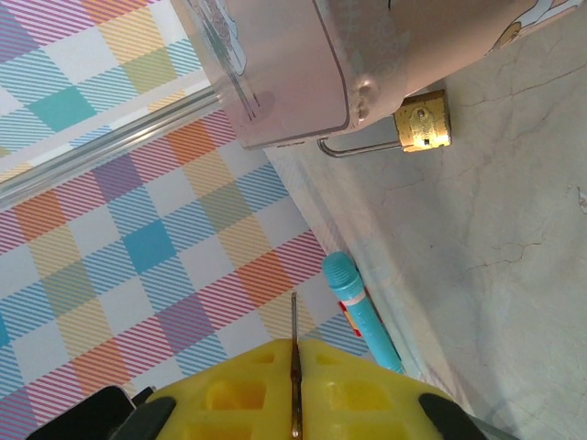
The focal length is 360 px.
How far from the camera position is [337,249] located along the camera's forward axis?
1.822ft

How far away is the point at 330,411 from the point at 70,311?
78.6cm

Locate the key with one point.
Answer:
(293, 319)

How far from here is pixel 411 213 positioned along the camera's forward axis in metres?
0.284

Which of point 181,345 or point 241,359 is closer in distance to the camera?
point 241,359

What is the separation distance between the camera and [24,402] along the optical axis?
65.4 cm

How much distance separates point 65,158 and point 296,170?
53.7cm

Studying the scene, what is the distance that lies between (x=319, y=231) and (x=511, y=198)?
434mm

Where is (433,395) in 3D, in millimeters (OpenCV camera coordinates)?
(26, 31, 64)

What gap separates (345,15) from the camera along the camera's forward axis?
0.274 feet

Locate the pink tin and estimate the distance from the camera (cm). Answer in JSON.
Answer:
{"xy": [303, 64], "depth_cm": 10.9}

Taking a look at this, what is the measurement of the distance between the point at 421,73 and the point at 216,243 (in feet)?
2.209

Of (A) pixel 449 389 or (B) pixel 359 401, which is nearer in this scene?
(B) pixel 359 401

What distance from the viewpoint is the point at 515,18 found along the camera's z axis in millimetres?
100

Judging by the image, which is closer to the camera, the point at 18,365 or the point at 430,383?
the point at 430,383

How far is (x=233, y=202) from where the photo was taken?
76.4cm

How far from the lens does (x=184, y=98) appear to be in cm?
80.1

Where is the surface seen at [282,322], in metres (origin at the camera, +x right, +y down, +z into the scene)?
(-0.014, 0.194, 0.694)

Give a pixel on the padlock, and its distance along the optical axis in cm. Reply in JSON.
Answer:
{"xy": [422, 122], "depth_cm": 18.5}

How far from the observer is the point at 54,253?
730 mm
